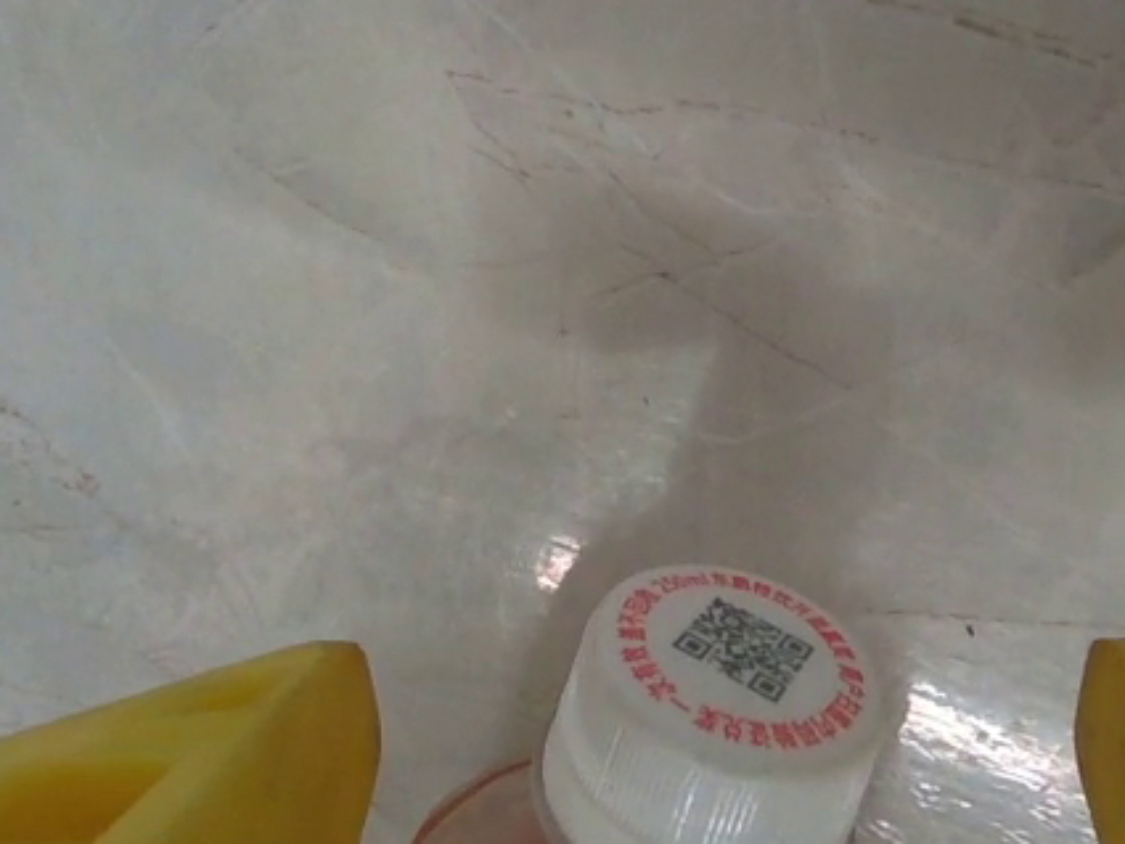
Input: How wide should I open the fingers to get around the black QR code at <763, 657> in millimeters?
Output: 11 millimetres
Input: Work out how far the bottle at <686, 805> is from the camera's viewpoint. Report lengths in millimeters.
Output: 87 millimetres
